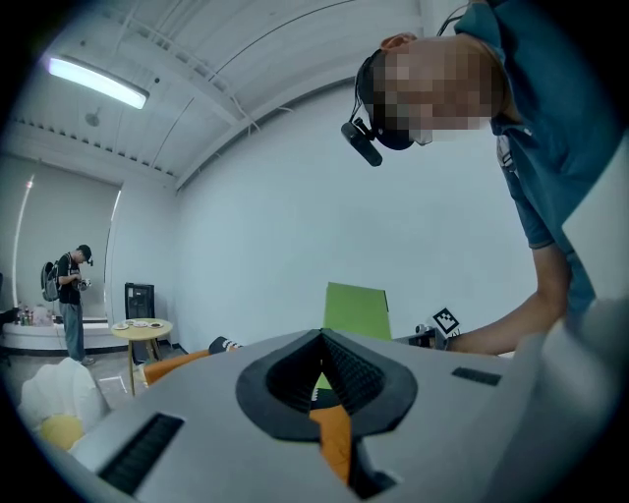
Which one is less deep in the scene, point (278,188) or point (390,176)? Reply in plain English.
Between point (278,188) and point (390,176), the one more in the foreground is point (390,176).
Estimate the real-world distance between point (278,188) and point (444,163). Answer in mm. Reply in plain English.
The estimated distance from point (444,163) to point (278,188) is 1009 mm.
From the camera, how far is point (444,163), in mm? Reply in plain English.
The camera is separated from point (444,163) by 539 mm.
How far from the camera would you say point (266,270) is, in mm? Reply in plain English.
From the lens, point (266,270) is about 929 mm away.
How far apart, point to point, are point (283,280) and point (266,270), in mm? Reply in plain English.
Measured point to point, point (283,280) and point (266,270) are 148 mm apart.
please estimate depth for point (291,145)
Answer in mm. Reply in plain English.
The distance from the camera to point (291,145) is 980 mm.
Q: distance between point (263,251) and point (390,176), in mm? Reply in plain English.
The 3D distance between point (263,251) and point (390,176) comes to 876 mm.
